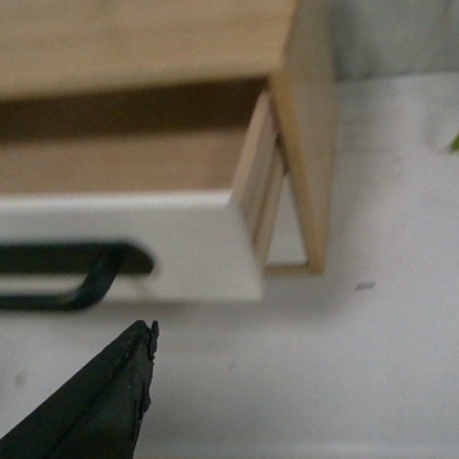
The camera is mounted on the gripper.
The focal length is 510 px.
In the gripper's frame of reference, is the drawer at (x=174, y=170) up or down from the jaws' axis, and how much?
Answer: 9.5 centimeters down.
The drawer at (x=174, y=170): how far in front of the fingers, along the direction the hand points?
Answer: 26.4 centimeters.
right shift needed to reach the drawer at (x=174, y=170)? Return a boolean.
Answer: False
